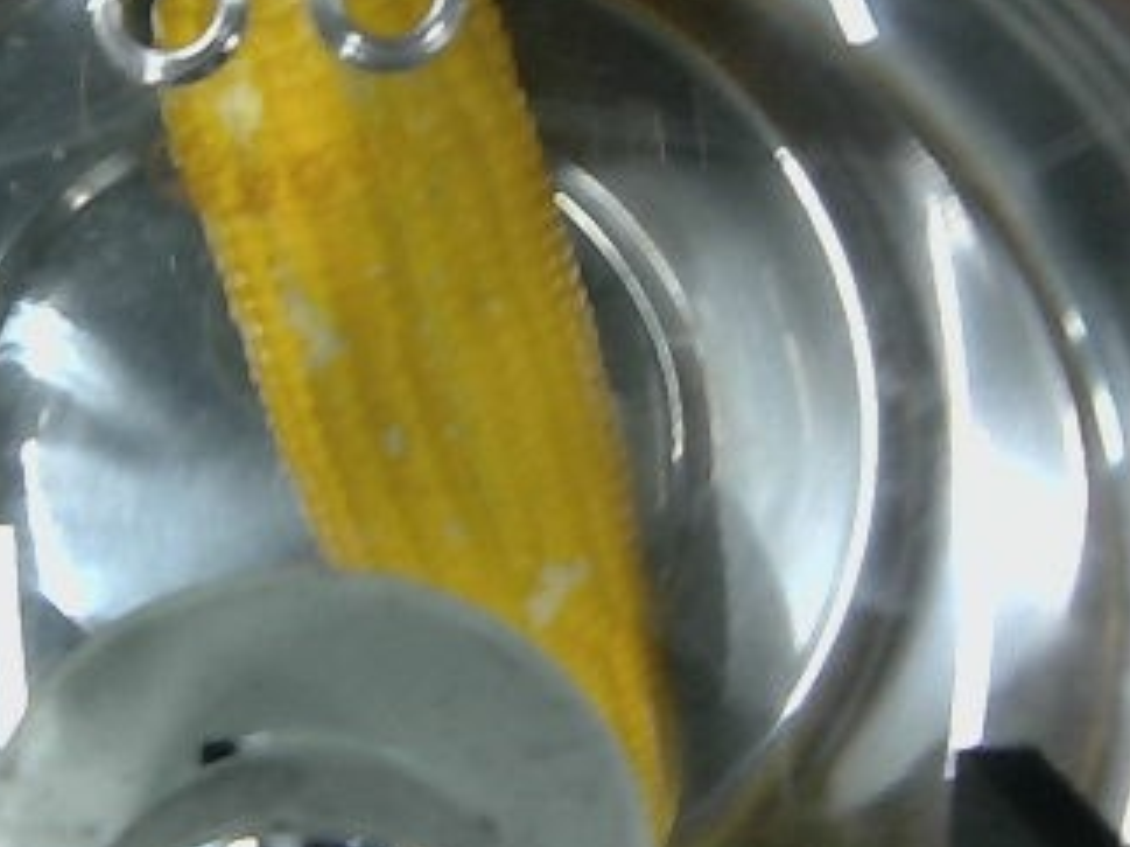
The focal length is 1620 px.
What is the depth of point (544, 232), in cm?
23.4
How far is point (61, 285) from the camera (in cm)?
28.2
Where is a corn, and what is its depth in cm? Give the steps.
Position in the image: (383, 232)
Opposite edges: (274, 431), (594, 331)
Size in the image = sqrt((594 - 274)^2 + (431 - 331)^2) = 335 px
Real size: about 5.0 cm
Depth = focal length * real size / size in the image = 1620 * 5.0 / 335 = 24.2 cm
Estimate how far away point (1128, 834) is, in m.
0.204
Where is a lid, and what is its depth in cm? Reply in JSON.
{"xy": [376, 113], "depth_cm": 22.1}
